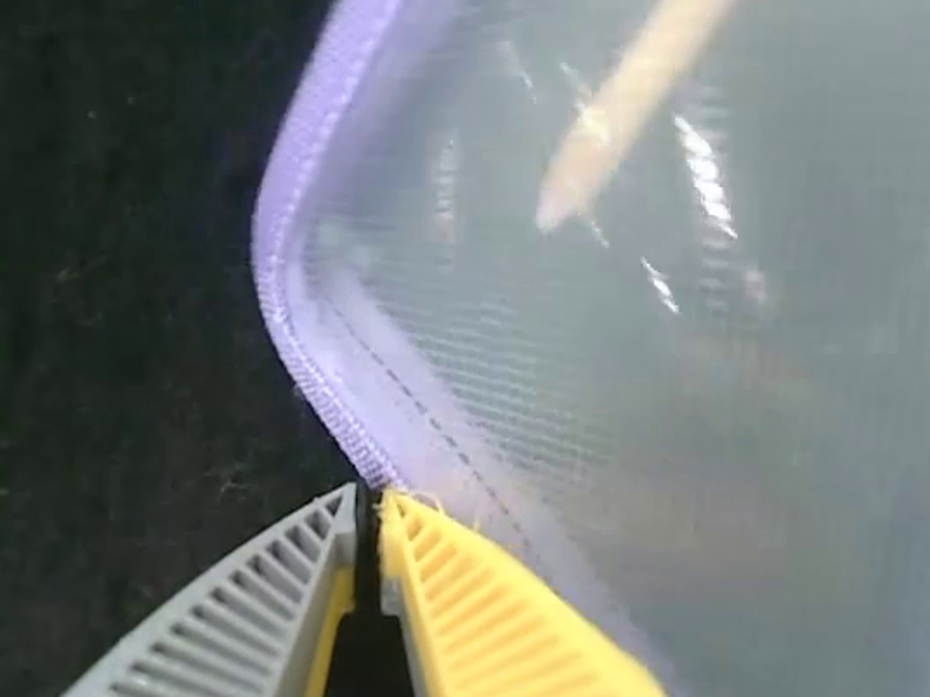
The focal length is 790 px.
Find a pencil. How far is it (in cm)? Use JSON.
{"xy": [651, 75], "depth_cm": 14.6}
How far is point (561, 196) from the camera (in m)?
0.145
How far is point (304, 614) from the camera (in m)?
0.105
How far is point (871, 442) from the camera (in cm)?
13.9
